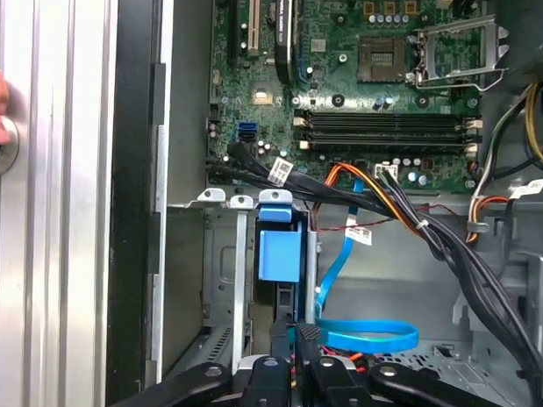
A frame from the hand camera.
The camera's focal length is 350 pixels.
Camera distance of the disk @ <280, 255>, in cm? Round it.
18 cm
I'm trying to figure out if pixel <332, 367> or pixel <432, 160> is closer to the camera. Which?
Pixel <332, 367>
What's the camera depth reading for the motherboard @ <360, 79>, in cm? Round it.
32 cm
